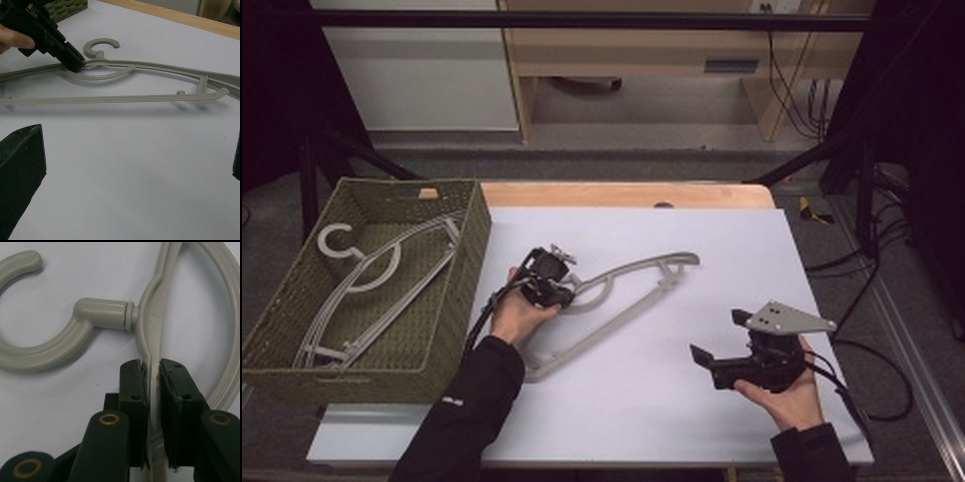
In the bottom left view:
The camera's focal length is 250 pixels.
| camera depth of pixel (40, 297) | 0.124 meters |
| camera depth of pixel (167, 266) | 0.113 meters |
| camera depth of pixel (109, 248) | 0.131 meters |
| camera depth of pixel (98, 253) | 0.131 meters |
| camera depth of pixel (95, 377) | 0.113 meters |
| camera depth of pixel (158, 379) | 0.092 meters |
